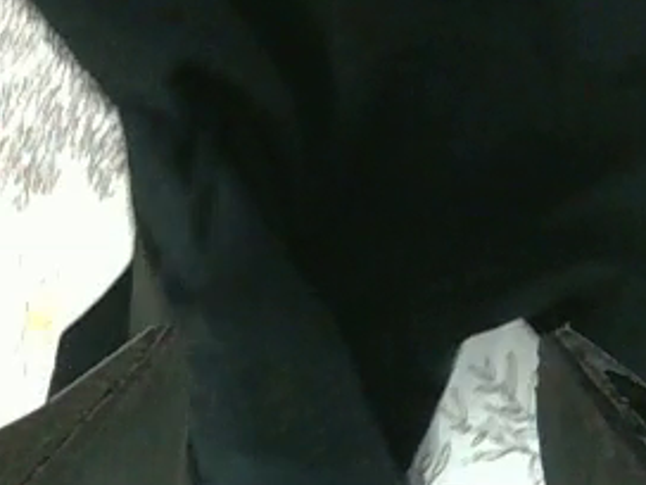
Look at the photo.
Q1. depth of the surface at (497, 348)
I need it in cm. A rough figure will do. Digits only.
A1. 22

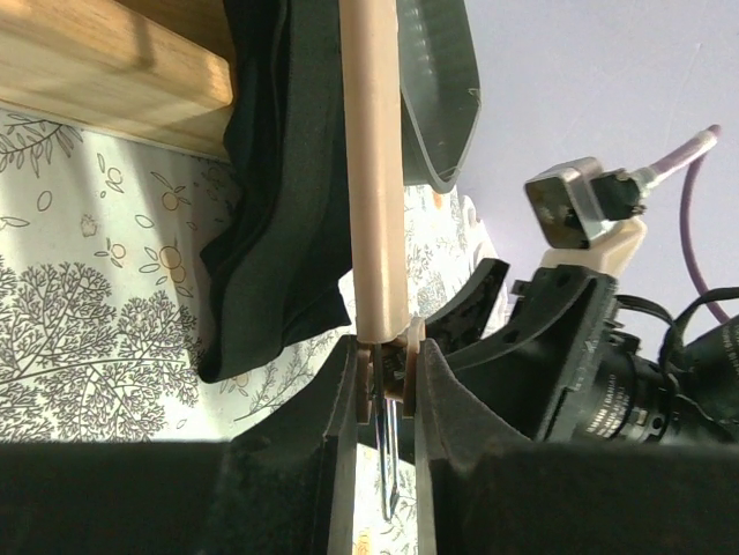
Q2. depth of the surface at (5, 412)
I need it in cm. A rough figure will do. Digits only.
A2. 15

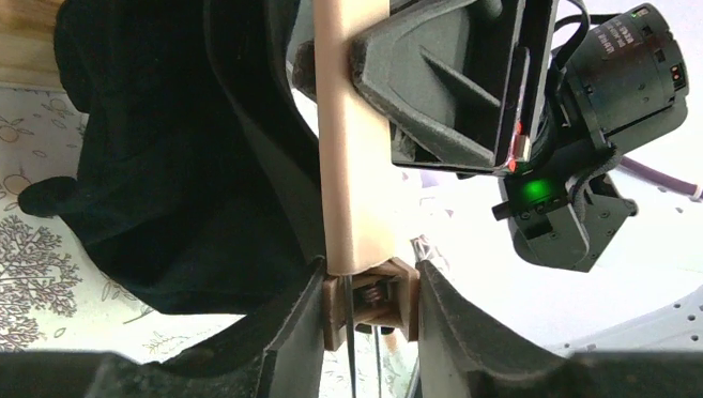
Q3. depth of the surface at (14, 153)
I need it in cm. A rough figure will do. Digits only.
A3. 21

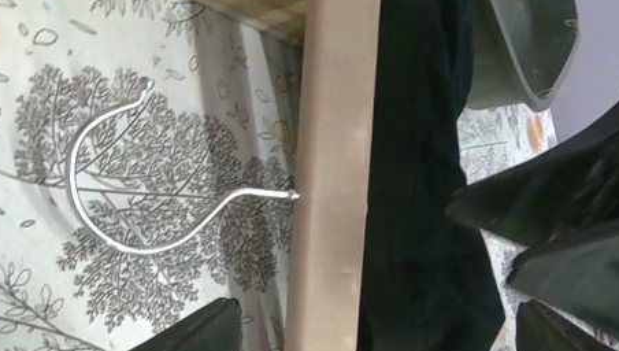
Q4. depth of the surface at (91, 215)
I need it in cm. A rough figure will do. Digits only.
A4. 19

